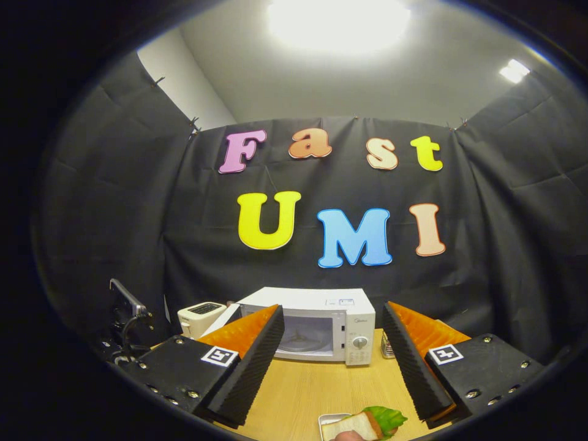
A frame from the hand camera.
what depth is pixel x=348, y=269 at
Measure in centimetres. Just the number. 81.4
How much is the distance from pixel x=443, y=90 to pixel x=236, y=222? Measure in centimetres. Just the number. 249.3
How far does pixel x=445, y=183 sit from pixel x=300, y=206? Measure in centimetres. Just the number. 79.8
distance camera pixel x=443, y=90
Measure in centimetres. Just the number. 121.8
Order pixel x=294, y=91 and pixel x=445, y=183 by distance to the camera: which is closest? pixel x=445, y=183
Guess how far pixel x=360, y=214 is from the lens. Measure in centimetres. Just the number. 86.7
